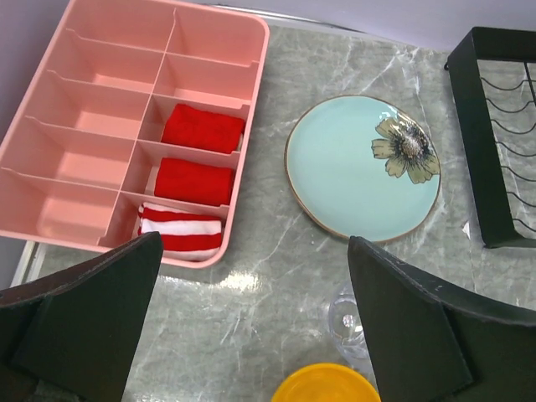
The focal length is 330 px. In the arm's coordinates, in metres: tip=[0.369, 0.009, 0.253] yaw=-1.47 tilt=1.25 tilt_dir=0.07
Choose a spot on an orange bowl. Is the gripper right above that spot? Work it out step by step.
Orange bowl: at (322, 383)
Going straight down, the gripper lands at: (244, 294)
Offset right in the image ~ 0.078 m
Offset up in the image ~ -0.085 m
Image right, in the arm's axes = (cos(yaw), sin(yaw)) = (cos(-1.47), sin(-1.47)) = (0.101, -0.995)
Image up, in the arm's axes = (-sin(yaw), cos(yaw)) = (0.995, 0.101)
Move = offset right * image right + offset up * image up = 0.078 * (0.101, -0.995) + (-0.085) * (0.995, 0.101) = (-0.077, -0.086) m
Target = tip + move = (0.369, 0.009) + (-0.077, -0.086) = (0.292, -0.077) m
Distance to move = sqrt((-0.077)**2 + (-0.086)**2) = 0.115 m
Lined up (within 0.02 m)? 0.115 >= 0.02, so no
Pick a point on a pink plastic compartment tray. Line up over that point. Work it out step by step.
Pink plastic compartment tray: at (50, 151)
Going straight down, the gripper lands at: (244, 294)
Offset right in the image ~ -0.231 m
Offset up in the image ~ 0.151 m
Image right, in the arm's axes = (cos(yaw), sin(yaw)) = (cos(-1.47), sin(-1.47)) = (0.101, -0.995)
Image up, in the arm's axes = (-sin(yaw), cos(yaw)) = (0.995, 0.101)
Move = offset right * image right + offset up * image up = -0.231 * (0.101, -0.995) + 0.151 * (0.995, 0.101) = (0.127, 0.245) m
Target = tip + move = (0.369, 0.009) + (0.127, 0.245) = (0.496, 0.254) m
Distance to move = sqrt(0.127**2 + 0.245**2) = 0.276 m
Already lined up (within 0.02 m)? 0.276 >= 0.02, so no
